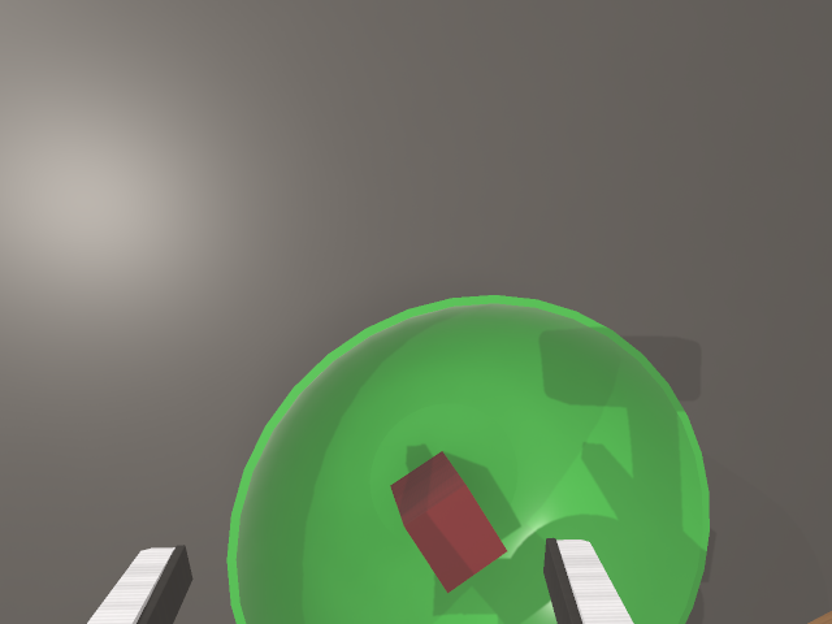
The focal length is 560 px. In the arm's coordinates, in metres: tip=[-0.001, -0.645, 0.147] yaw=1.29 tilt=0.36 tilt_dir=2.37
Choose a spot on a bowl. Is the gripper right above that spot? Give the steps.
Bowl: pixel (518, 445)
Where the gripper would land: (339, 397)
Offset right in the picture ≈ 0.087 m
Offset up in the picture ≈ -0.033 m
Picture right, in the arm's axes = (cos(yaw), sin(yaw)) = (cos(1.29), sin(1.29)) = (0.277, 0.961)
Picture up, in the arm's axes = (-sin(yaw), cos(yaw)) = (-0.961, 0.277)
Move = offset right × picture right + offset up × picture up = 0.087 × (0.277, 0.961) + (-0.033) × (-0.961, 0.277) = (0.056, 0.074) m
Target = tip + move = (-0.001, -0.645) + (0.056, 0.074) = (0.055, -0.571) m
Distance to move = √(0.056² + 0.074²) = 0.093 m
Lined up (within 0.02 m)? 0.093 ≥ 0.02, so no
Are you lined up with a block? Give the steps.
Block: pixel (446, 521)
Where the gripper would land: (339, 397)
Offset right in the picture ≈ 0.040 m
Offset up in the picture ≈ -0.048 m
Picture right, in the arm's axes = (cos(yaw), sin(yaw)) = (cos(1.29), sin(1.29)) = (0.277, 0.961)
Picture up, in the arm's axes = (-sin(yaw), cos(yaw)) = (-0.961, 0.277)
Move = offset right × picture right + offset up × picture up = 0.040 × (0.277, 0.961) + (-0.048) × (-0.961, 0.277) = (0.057, 0.025) m
Target = tip + move = (-0.001, -0.645) + (0.057, 0.025) = (0.056, -0.620) m
Distance to move = √(0.057² + 0.025²) = 0.062 m
Lined up (within 0.02 m)? 0.062 ≥ 0.02, so no
